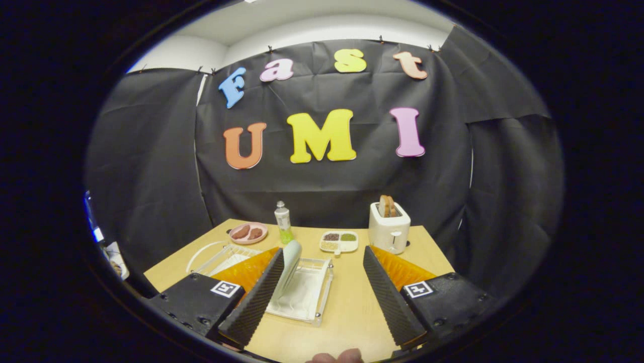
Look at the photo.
Q1. Estimate the distance between the camera and the spot at pixel (429, 101).
[A] 132.5 centimetres
[B] 65.5 centimetres
[C] 268.1 centimetres
A1. B

Q2. Quick one: depth of the white toaster @ (388, 227)?
[A] 79.7 centimetres
[B] 129.2 centimetres
[C] 30.3 centimetres
[D] 49.1 centimetres
A2. D

Q3. At what distance from the camera does the small bottle @ (283, 222) appear?
[A] 133.9 centimetres
[B] 63.4 centimetres
[C] 30.0 centimetres
[D] 14.2 centimetres
A3. B

Q4. distance between the dish rack @ (306, 293) and the pink dish @ (248, 233)?
[A] 48.8 centimetres
[B] 23.0 centimetres
[C] 10.8 centimetres
A4. A

